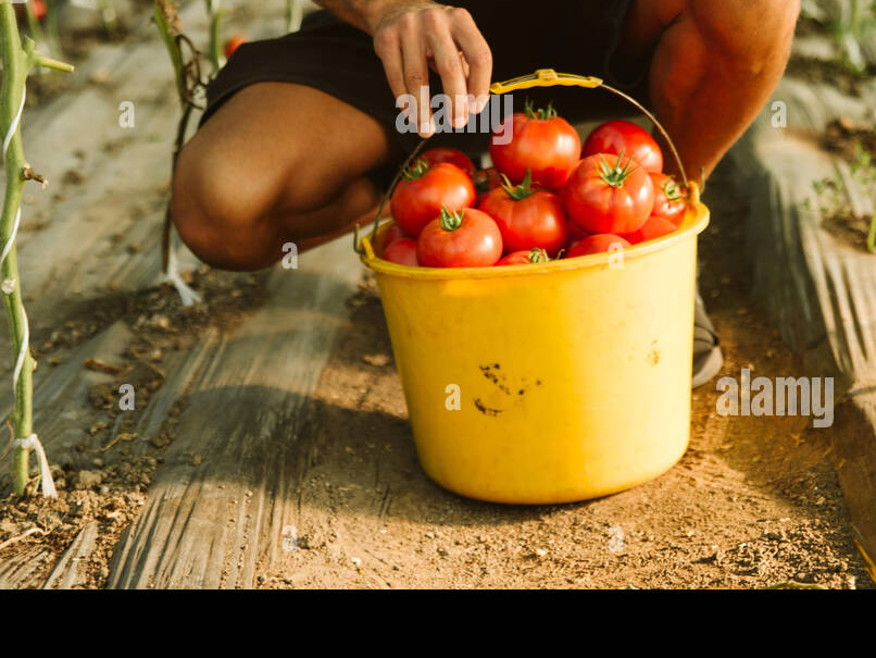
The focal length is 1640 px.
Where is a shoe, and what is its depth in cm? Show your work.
Position in the image: (704, 347)
Edges: (698, 289), (704, 383)
Span in the image = sqrt((704 - 698)**2 + (383 - 289)**2) = 94 px
Physical span ~ 9.3 cm
Depth = focal length * physical span / span in the image = 1640 * 9.3 / 94 = 162.3 cm
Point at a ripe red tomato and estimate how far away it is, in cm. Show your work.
Position in the image: (535, 148)
Edges: (490, 140), (580, 153)
Span in the image = sqrt((580 - 490)**2 + (153 - 140)**2) = 91 px
Physical span ~ 8.1 cm
Depth = focal length * physical span / span in the image = 1640 * 8.1 / 91 = 146.0 cm
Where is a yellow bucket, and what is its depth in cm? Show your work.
Position in the image: (547, 360)
Edges: (411, 423), (690, 296)
Span in the image = sqrt((690 - 411)**2 + (423 - 296)**2) = 307 px
Physical span ~ 26.3 cm
Depth = focal length * physical span / span in the image = 1640 * 26.3 / 307 = 140.5 cm
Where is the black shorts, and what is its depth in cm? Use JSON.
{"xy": [505, 8], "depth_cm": 159.8}
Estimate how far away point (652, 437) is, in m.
1.46
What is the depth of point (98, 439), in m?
1.57
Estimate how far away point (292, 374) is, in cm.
166.5
